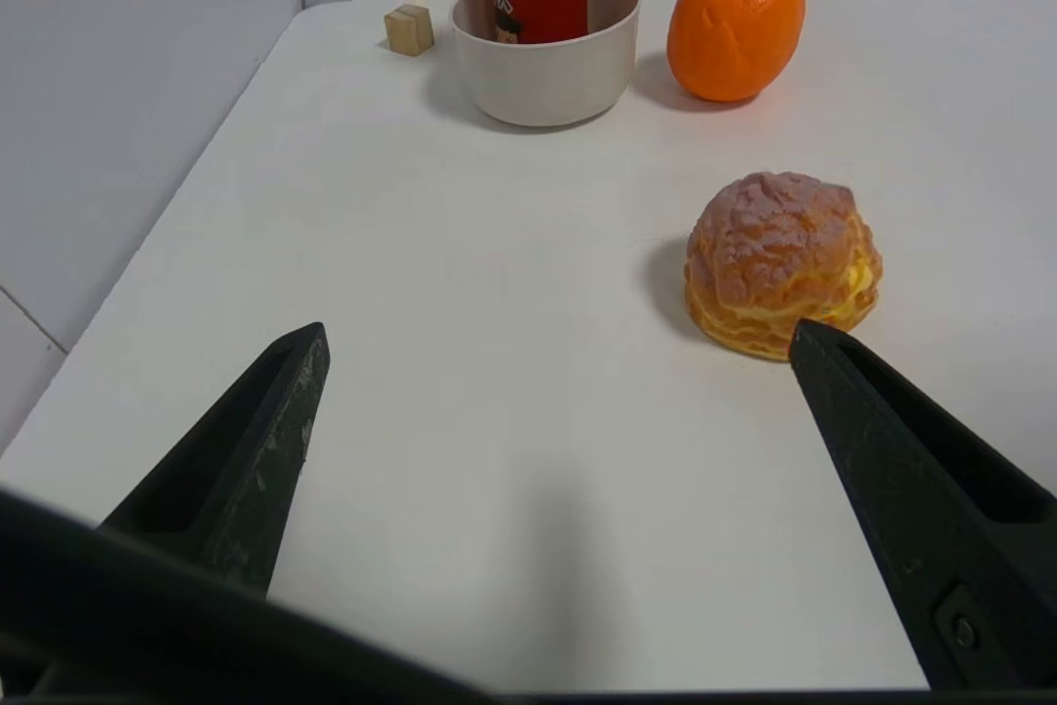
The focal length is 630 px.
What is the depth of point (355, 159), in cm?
38.4
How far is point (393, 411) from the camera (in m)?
0.259
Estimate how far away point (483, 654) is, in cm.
19.6
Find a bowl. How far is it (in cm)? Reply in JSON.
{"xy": [548, 82], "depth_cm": 34.5}
